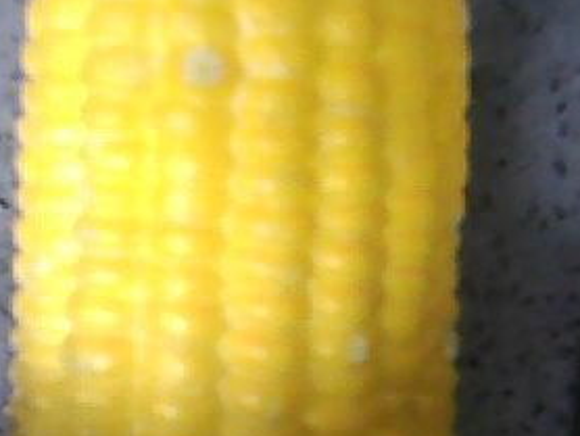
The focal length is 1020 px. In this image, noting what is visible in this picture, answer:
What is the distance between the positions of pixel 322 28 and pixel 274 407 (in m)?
0.037

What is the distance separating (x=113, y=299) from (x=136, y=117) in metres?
0.018

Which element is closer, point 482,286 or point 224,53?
point 224,53

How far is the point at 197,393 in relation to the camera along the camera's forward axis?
99mm

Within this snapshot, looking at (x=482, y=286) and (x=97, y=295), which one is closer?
(x=97, y=295)

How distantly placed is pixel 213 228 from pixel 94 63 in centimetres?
2.0

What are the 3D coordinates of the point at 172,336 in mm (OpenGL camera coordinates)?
(-11, -11, -99)

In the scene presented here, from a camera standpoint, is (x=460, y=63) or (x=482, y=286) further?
(x=482, y=286)

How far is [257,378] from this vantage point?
100mm

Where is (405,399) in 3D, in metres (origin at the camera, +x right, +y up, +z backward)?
(0.012, -0.018, -0.105)

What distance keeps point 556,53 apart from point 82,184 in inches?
3.07

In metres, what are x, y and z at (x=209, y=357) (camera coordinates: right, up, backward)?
(-0.008, -0.013, -0.099)

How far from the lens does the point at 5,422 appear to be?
14.5 cm

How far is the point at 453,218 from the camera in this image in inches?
4.39

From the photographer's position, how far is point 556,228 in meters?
0.148

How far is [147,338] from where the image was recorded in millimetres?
99

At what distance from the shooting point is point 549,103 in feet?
0.487

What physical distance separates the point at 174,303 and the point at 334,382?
17 mm

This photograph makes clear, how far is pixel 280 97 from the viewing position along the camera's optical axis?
0.099 metres

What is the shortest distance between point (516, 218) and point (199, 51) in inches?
2.62

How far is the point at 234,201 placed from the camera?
9.9 cm
